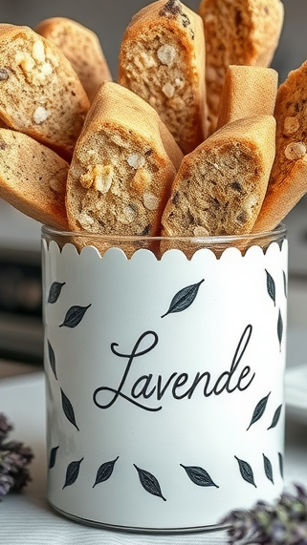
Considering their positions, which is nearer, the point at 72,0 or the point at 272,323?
the point at 272,323

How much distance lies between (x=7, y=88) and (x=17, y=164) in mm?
41

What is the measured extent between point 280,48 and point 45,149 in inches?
76.0

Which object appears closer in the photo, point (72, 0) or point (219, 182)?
point (219, 182)

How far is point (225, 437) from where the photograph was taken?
0.57 meters

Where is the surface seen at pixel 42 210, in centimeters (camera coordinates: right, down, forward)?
(-6, -3, 57)

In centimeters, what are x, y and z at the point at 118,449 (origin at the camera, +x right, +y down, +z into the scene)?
(-2, 9, 57)

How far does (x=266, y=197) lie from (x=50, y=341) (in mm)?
142

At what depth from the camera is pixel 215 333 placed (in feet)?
1.82

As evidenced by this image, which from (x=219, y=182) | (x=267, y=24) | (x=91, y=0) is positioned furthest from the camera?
(x=91, y=0)

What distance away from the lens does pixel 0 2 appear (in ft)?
10.1

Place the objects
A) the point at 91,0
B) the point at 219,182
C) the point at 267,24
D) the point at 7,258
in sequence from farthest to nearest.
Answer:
the point at 91,0 → the point at 7,258 → the point at 267,24 → the point at 219,182

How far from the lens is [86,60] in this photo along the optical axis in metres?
0.63

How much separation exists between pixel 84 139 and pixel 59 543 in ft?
0.66

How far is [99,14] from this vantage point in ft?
9.23

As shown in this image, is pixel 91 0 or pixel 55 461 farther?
pixel 91 0

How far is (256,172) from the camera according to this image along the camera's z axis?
515mm

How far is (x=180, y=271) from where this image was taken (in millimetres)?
544

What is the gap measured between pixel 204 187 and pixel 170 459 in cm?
14

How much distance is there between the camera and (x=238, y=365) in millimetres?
567

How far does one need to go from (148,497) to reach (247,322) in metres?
0.10

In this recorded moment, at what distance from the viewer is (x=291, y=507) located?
17.9 inches

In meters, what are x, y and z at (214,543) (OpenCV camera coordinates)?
(0.03, 0.13, 0.55)
